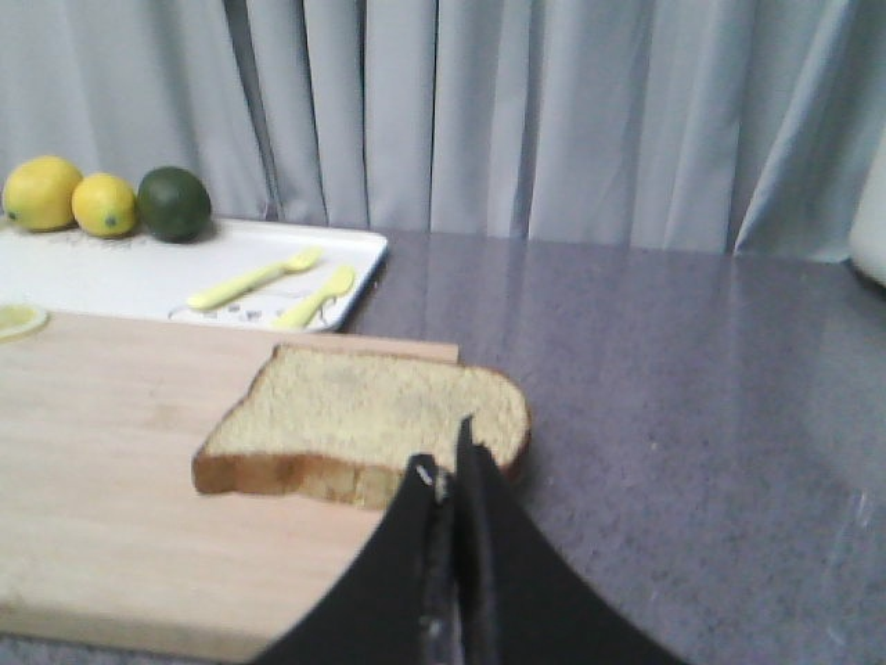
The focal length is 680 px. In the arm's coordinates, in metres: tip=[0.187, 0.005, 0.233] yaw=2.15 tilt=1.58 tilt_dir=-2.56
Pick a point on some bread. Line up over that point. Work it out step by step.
Bread: pixel (327, 423)
Spot straight below the gripper: below the image
Offset right in the image ≈ -0.055 m
Offset up in the image ≈ 0.181 m
Image right, in the arm's axes = (cos(yaw), sin(yaw)) = (cos(2.15), sin(2.15)) = (-0.547, 0.837)
Image up, in the arm's axes = (-sin(yaw), cos(yaw)) = (-0.837, -0.547)
Move = offset right × image right + offset up × image up = -0.055 × (-0.547, 0.837) + 0.181 × (-0.837, -0.547) = (-0.121, -0.145) m
Target = tip + move = (0.187, 0.005) + (-0.121, -0.145) = (0.066, -0.140) m
Distance to move = √((-0.121)² + (-0.145)²) = 0.189 m
Lined up before moving (within 0.02 m)? 0.189 ≥ 0.02, so no
